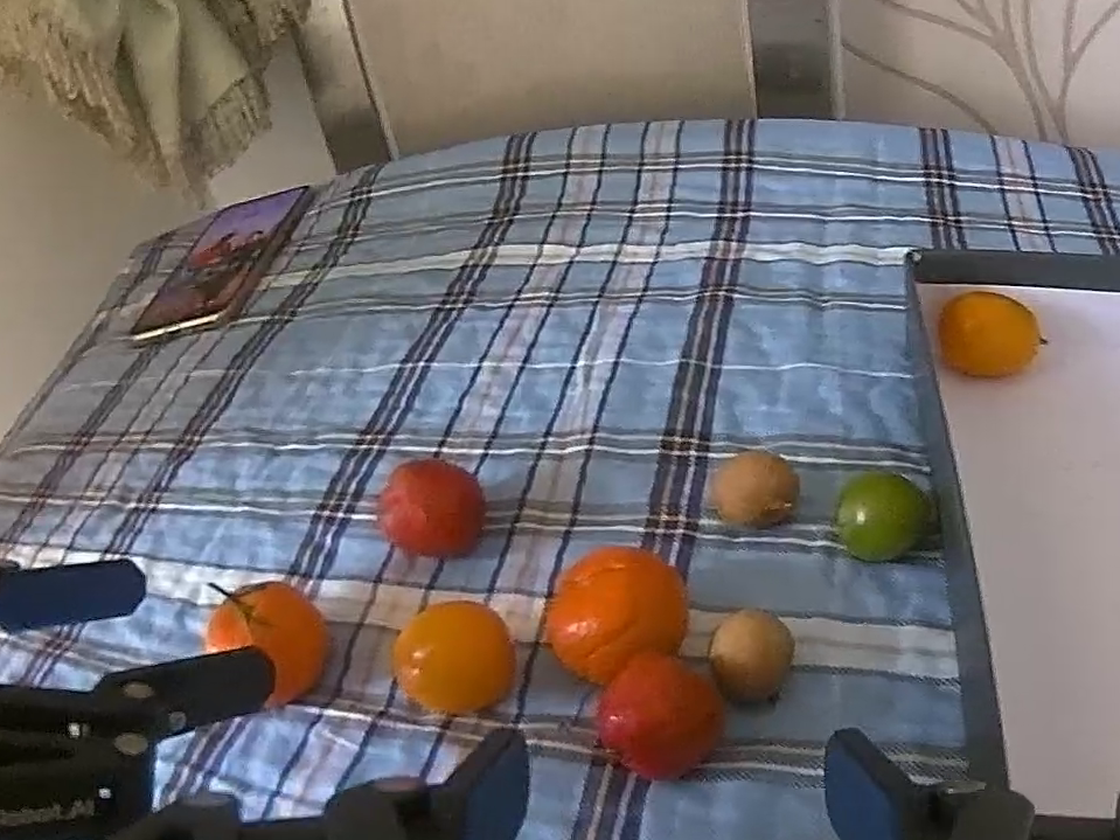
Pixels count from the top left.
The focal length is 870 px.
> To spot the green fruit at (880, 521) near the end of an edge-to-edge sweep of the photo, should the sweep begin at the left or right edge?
Left.
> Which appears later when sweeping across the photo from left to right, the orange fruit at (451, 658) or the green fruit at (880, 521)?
The green fruit.
